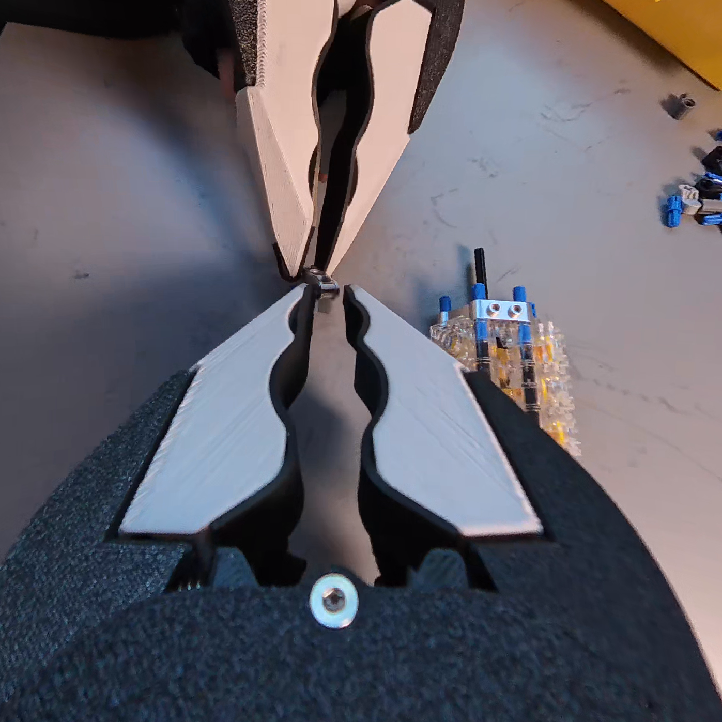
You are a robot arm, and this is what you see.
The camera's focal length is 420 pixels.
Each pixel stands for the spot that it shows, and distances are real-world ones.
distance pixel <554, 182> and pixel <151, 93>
It comes to 221 mm.
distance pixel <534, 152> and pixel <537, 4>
It comes to 122 mm.
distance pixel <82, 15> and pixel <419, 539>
It comes to 316 mm.
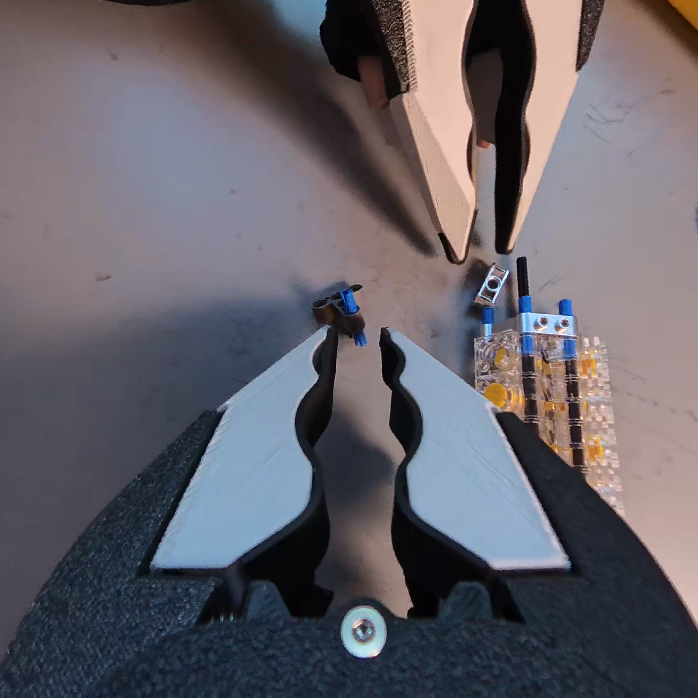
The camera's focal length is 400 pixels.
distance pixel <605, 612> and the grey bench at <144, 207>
It comes to 210 mm.
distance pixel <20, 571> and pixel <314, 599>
It comes to 102 mm.
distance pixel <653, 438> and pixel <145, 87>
It comes to 283 mm.
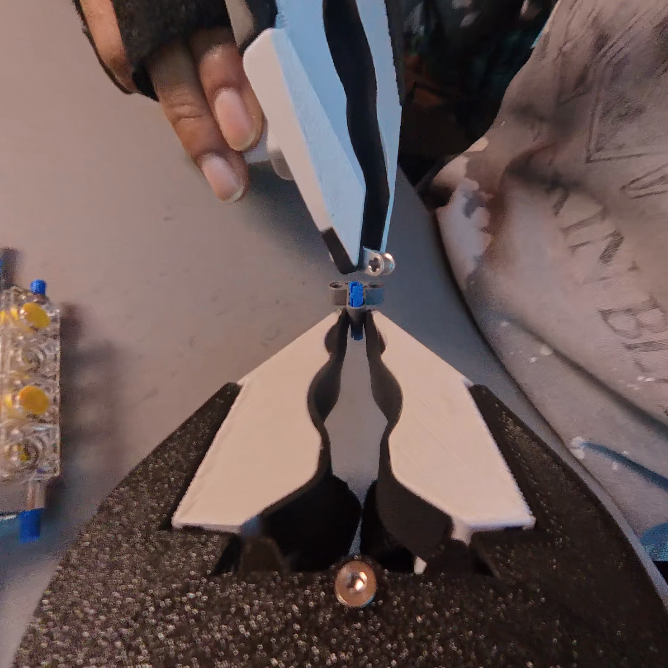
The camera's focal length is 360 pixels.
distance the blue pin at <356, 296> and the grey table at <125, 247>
It comes to 126 mm.
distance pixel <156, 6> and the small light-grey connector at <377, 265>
It comes to 93 mm.
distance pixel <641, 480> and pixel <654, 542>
It comes to 70 mm.
